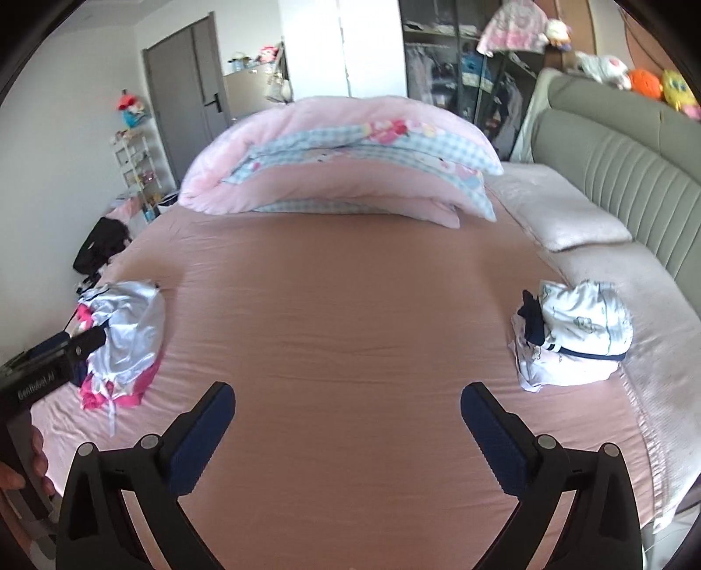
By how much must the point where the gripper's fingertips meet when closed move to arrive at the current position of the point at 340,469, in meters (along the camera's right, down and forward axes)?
(-0.013, 0.176, 0.171)

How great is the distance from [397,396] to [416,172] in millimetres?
519

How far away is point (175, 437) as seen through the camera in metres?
0.06

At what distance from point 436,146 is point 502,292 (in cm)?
40.0

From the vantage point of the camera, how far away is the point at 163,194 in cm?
199.2

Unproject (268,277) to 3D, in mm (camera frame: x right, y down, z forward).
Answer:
(-182, -55, 591)

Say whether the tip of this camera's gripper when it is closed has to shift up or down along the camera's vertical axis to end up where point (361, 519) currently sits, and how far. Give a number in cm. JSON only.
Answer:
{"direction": "down", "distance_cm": 22.3}

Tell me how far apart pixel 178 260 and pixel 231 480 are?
0.67 meters

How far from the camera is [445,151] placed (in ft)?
1.95

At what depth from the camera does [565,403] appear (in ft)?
1.00

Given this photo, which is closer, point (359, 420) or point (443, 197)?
point (359, 420)

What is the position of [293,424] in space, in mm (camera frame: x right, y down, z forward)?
(-79, 171, 350)

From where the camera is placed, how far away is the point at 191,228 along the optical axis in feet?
2.83

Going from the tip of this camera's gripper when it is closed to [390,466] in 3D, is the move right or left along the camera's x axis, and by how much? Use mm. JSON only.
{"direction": "right", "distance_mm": 50}

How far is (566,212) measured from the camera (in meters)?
0.61

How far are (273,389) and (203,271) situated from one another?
0.43 m

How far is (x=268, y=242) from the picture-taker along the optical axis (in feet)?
2.31

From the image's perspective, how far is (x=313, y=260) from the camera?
2.031 ft

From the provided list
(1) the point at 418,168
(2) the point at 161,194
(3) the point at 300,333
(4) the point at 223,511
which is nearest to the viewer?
(4) the point at 223,511

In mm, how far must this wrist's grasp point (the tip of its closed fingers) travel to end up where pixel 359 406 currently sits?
258

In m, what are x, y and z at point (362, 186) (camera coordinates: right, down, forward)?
(0.033, -0.296, 0.653)

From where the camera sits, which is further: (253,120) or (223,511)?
(253,120)

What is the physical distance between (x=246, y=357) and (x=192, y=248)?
51.7 cm

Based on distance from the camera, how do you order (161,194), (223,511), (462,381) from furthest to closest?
(161,194) > (462,381) > (223,511)

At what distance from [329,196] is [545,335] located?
2.001 ft

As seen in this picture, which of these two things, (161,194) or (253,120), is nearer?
(253,120)

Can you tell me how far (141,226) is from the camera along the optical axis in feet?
5.62
